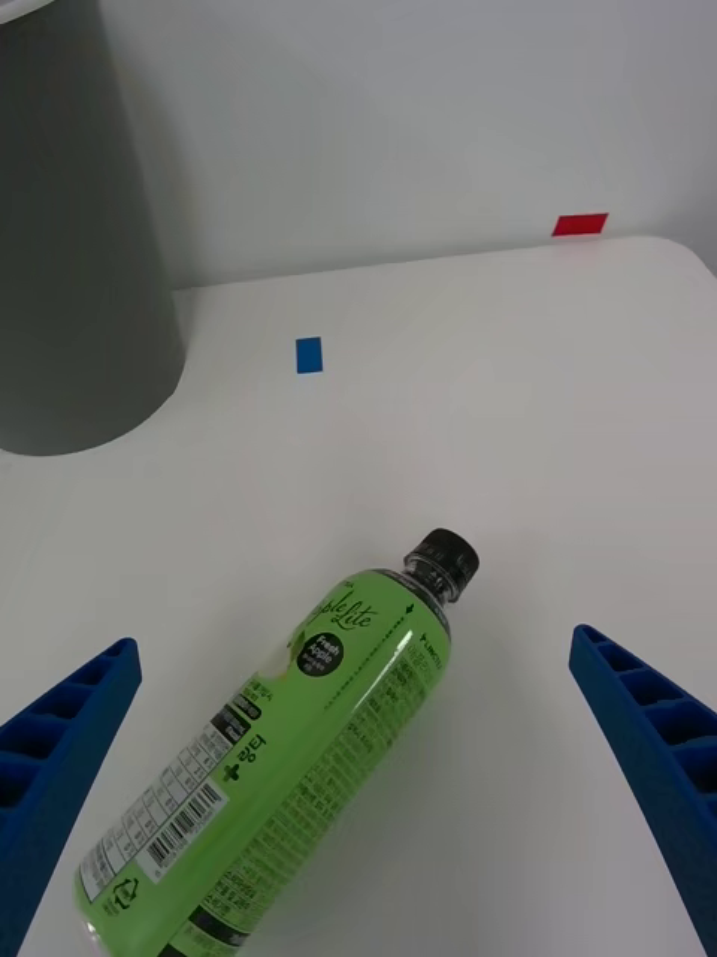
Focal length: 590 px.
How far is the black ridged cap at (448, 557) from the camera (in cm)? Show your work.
Actual size ≈ 2.9 cm
Endpoints: (424, 539), (472, 575)
Size in pixels = √((472 - 424)² + (575 - 539)²) = 60 px
Distance from the camera = focal length × actual size / size in pixels = 590 × 2.9 / 60 = 28.5 cm
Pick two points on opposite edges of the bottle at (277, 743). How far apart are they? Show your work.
Actual size ≈ 6.1 cm
Endpoints: (228, 701), (347, 802)
Size in pixels = √((347 - 228)² + (802 - 701)²) = 156 px
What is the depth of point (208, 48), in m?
0.368
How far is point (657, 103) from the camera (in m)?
0.428
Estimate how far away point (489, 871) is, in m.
0.242
